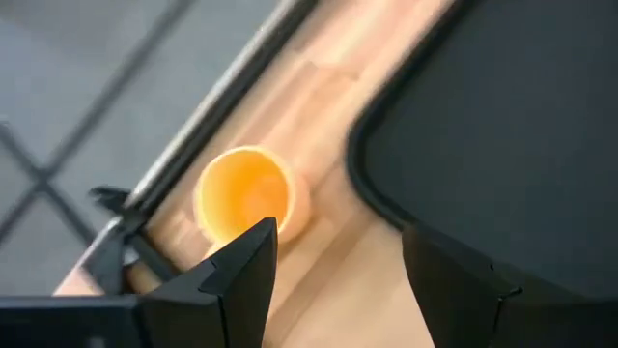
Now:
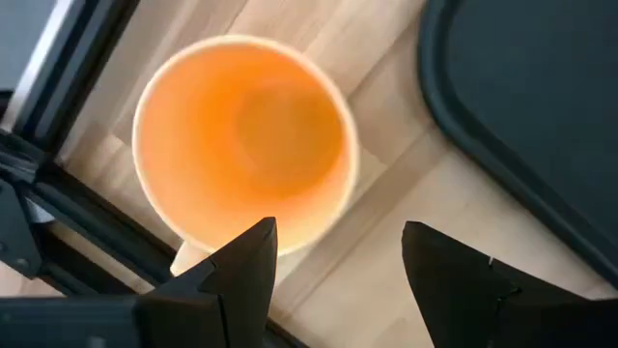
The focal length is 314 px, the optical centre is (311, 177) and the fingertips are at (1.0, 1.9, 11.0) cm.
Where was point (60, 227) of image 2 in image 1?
[135, 268]
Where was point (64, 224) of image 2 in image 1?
[141, 264]
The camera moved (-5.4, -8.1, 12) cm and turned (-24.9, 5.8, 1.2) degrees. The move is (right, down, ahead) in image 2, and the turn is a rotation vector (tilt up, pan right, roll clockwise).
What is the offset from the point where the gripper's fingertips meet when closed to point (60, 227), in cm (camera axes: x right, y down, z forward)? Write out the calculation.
In image 1: (135, 268)
Lens distortion: small
With the camera's turn undone = (135, 268) rotated by (24.9, -5.8, -1.2) degrees = (98, 134)
Disparity in y = 134 - 227 = -93 px
Pixels from centre = 134 - 177 = -43 px
Depth = (focal length × move down - pixels from centre × move ahead) / disparity = (314 × (-8.1) - (-43) × 12) / (-93) = (-2543.4 - (-516)) / (-93) = -2027.4 / (-93) = 21.8 cm
Right of the camera ≈ -17.8 cm
Down from the camera ≈ 3.5 cm
From the fingertips = (right, down, depth) - fingertips = (-17.8, 3.5, 21.8) - (1.0, 1.9, 11.0) = (-18.8, 1.6, 10.8) cm
Between the fingers? no
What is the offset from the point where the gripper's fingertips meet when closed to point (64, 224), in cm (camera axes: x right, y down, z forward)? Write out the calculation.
In image 1: (141, 264)
Lens distortion: small
With the camera's turn undone = (141, 264) rotated by (24.9, -5.8, -1.2) degrees = (103, 130)
Disparity in y = 130 - 224 = -94 px
Pixels from centre = 130 - 177 = -47 px
Depth = (focal length × move down - pixels from centre × move ahead) / disparity = (314 × (-8.1) - (-47) × 12) / (-94) = (-2543.4 - (-564)) / (-94) = -1979.4 / (-94) = 21.1 cm
Right of the camera ≈ -16.9 cm
Down from the camera ≈ 3.2 cm
From the fingertips = (right, down, depth) - fingertips = (-16.9, 3.2, 21.1) - (1.0, 1.9, 11.0) = (-17.9, 1.3, 10.1) cm
Between the fingers? no
